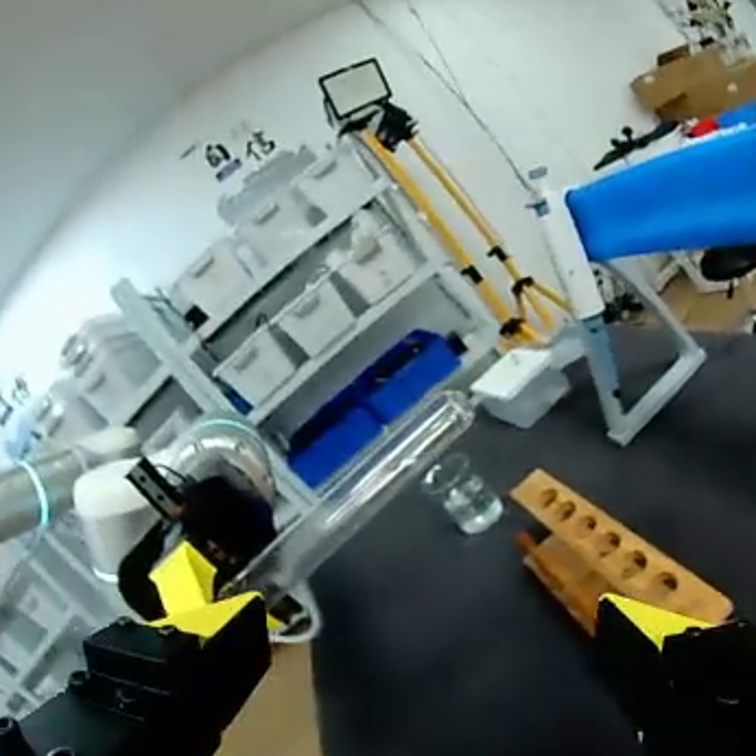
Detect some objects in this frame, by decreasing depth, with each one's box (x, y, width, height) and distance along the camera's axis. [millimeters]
blue plastic bin: [288, 398, 97, 89]; 1888 mm
blue plastic bin: [358, 330, 103, 94]; 1873 mm
grey metal shelf: [249, 260, 192, 166]; 1839 mm
white plastic box: [214, 326, 81, 80]; 1753 mm
white plastic box: [336, 229, 81, 75]; 1752 mm
white plastic box: [275, 275, 79, 81]; 1737 mm
white plastic box: [236, 188, 74, 85]; 1704 mm
white plastic box: [297, 149, 79, 72]; 1691 mm
white plastic box: [170, 238, 86, 81]; 1658 mm
white plastic box: [61, 317, 96, 105]; 1601 mm
white plastic box: [472, 347, 98, 81]; 653 mm
wooden test tube rack: [511, 470, 221, 164]; 298 mm

